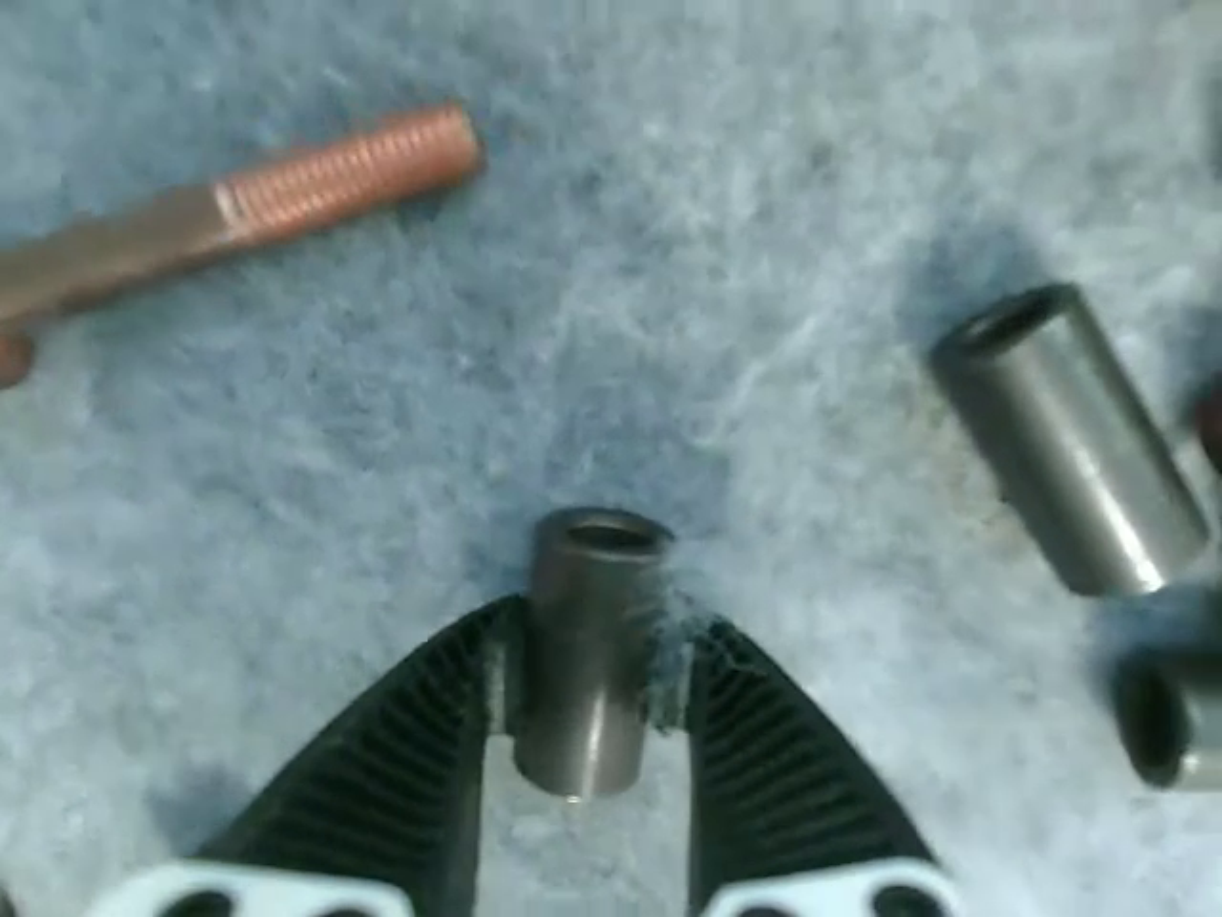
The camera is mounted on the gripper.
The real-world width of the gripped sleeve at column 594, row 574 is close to 1.7 centimeters.
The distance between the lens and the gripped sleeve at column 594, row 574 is 10.0 centimeters.
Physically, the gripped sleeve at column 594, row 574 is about 3.7 centimeters in length.
